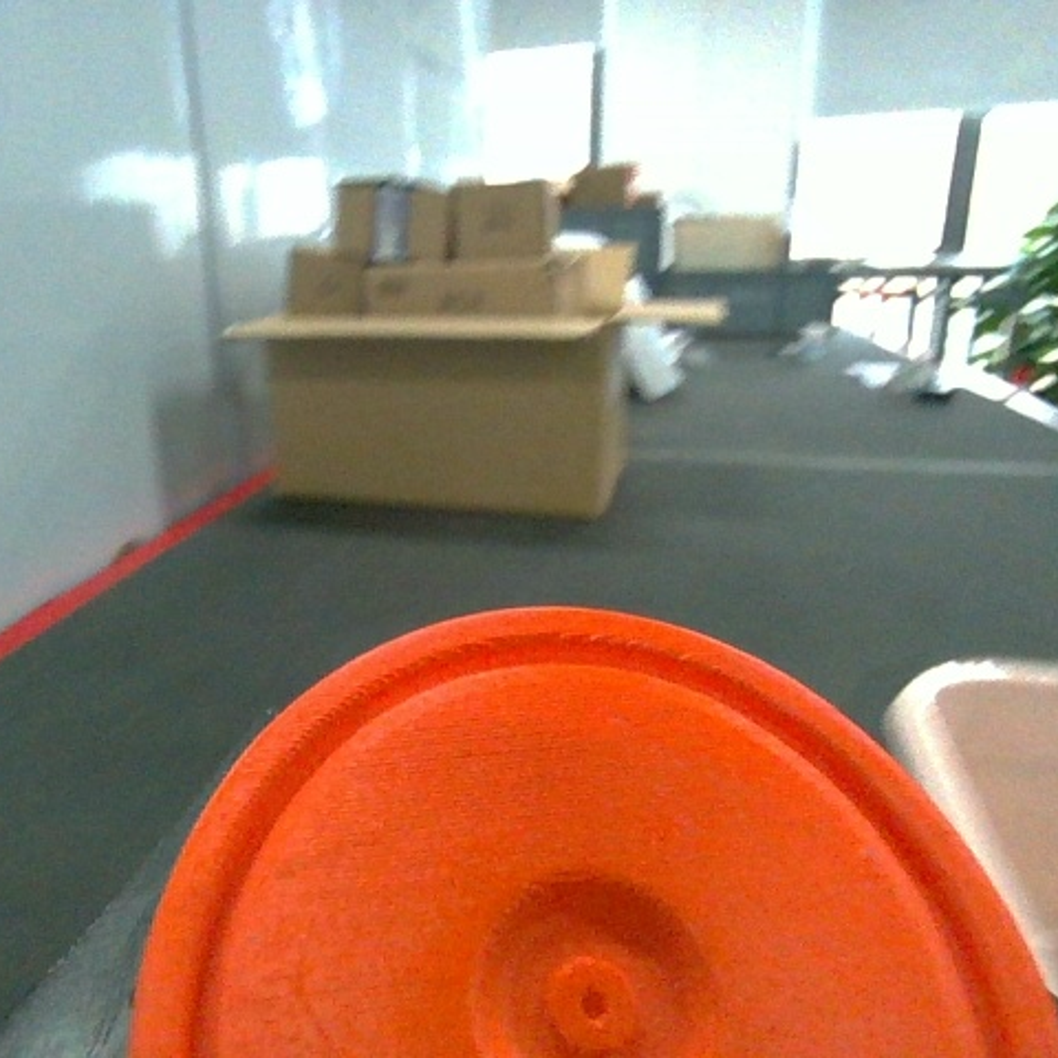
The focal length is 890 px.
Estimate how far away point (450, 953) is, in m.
0.070
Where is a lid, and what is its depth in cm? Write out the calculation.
Position in the image: (536, 832)
Edge pixels: (192, 833), (953, 833)
Span in the image = 953 - 192 = 761 px
Physical span ≈ 6.1 cm
Depth = focal length · physical span / span in the image = 890 · 6.1 / 761 = 7.1 cm
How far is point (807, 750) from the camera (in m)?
0.073
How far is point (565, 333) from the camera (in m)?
0.968
